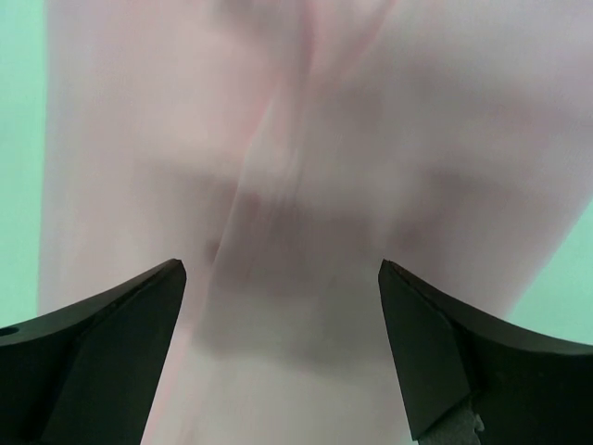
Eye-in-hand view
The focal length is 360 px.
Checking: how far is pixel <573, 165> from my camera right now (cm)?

Around 13.2cm.

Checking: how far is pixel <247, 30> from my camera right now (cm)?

Around 13.5cm.

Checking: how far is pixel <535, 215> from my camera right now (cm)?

Around 14.1cm.

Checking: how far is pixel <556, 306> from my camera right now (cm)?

Around 15.3cm.

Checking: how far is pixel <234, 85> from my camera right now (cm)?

Around 14.3cm.

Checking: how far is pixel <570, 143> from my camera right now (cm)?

Around 12.9cm.

